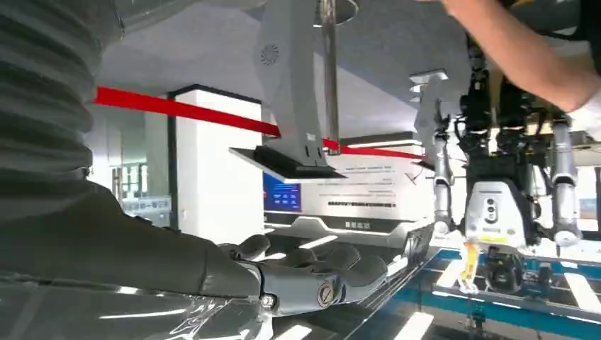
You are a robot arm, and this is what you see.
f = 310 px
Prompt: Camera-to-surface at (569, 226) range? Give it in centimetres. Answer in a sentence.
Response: The z-distance from the camera to the surface at (569, 226) is 147 cm.

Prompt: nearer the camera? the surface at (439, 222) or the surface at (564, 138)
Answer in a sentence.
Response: Checking the surface at (439, 222) against the surface at (564, 138), the one with less depth is the surface at (564, 138).

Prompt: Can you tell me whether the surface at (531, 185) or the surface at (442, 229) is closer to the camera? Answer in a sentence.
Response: In this photo, of the surface at (531, 185) and the surface at (442, 229), the one closer to the camera is the surface at (531, 185).

